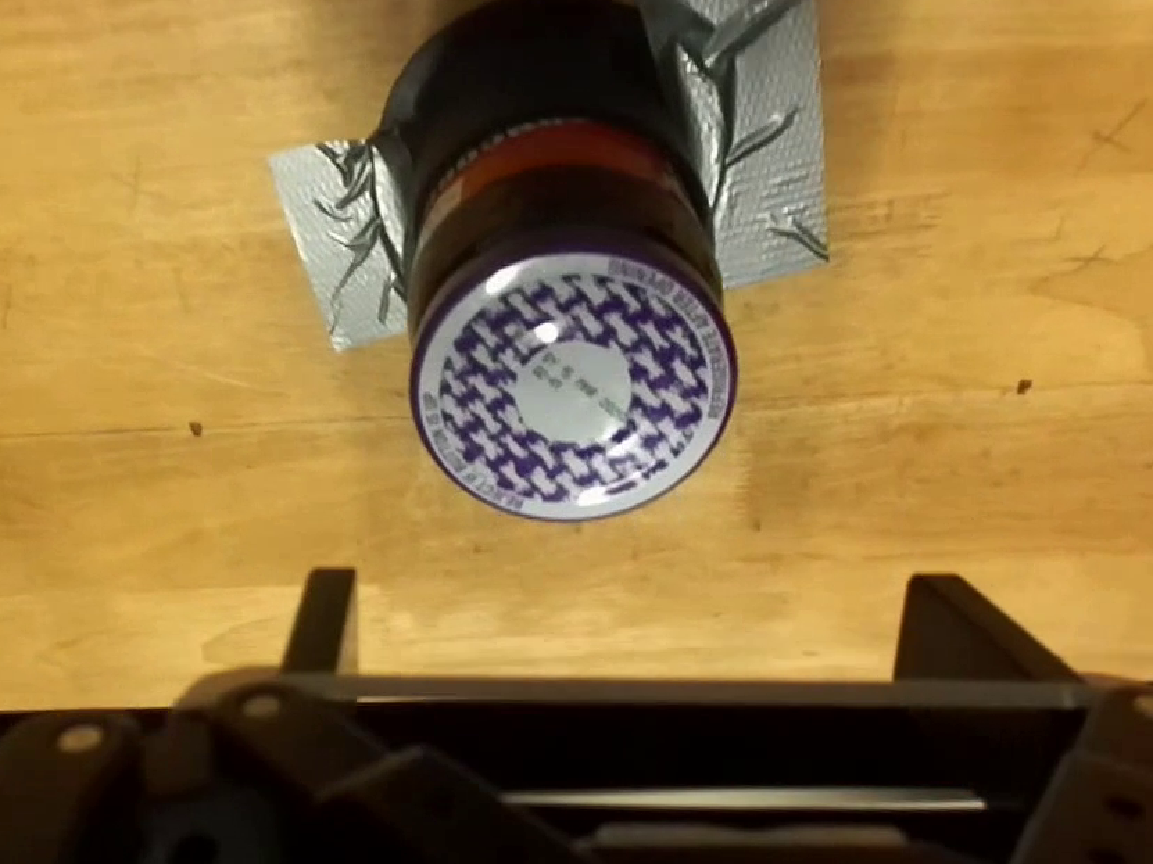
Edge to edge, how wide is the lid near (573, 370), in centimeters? 6.4 centimeters
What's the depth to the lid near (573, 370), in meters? 0.204 meters
